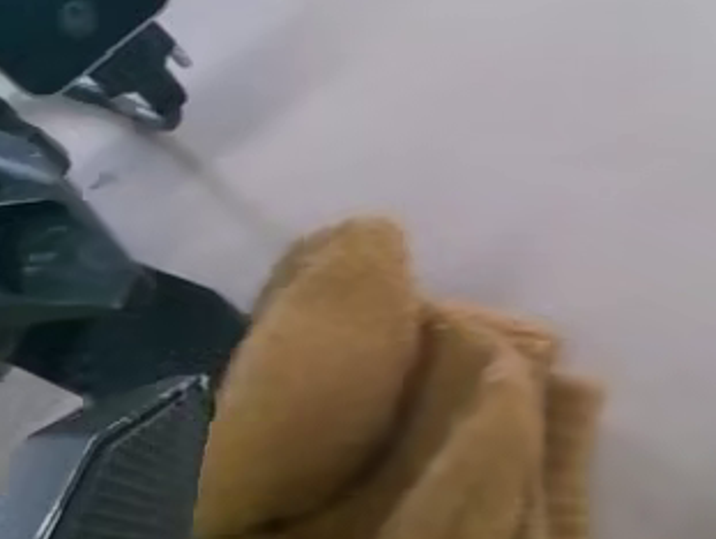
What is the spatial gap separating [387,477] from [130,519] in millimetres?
75

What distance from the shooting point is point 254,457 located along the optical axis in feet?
0.446

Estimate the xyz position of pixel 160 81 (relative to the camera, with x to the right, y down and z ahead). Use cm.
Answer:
(-5.3, -5.0, 25.2)

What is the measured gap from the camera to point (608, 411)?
0.562 feet

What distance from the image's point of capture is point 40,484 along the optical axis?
0.072 metres

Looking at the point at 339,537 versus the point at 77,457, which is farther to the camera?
the point at 339,537

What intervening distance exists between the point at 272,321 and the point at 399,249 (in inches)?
1.04

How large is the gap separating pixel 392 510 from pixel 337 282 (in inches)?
1.48

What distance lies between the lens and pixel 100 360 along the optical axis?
0.157m

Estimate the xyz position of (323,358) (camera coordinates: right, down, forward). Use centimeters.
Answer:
(-0.5, 1.4, 14.0)

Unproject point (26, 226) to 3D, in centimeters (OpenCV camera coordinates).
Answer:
(-4.5, -0.6, 12.8)

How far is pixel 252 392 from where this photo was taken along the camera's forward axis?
13.4 centimetres

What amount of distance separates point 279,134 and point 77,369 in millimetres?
121

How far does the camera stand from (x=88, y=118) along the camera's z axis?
0.958 ft

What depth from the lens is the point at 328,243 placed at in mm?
149

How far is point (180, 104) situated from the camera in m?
0.273

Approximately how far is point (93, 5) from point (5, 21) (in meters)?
0.018

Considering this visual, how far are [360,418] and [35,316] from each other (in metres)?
0.051

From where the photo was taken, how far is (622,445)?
6.50 inches

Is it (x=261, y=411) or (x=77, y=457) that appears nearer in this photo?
(x=77, y=457)

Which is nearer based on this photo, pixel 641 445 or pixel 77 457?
pixel 77 457
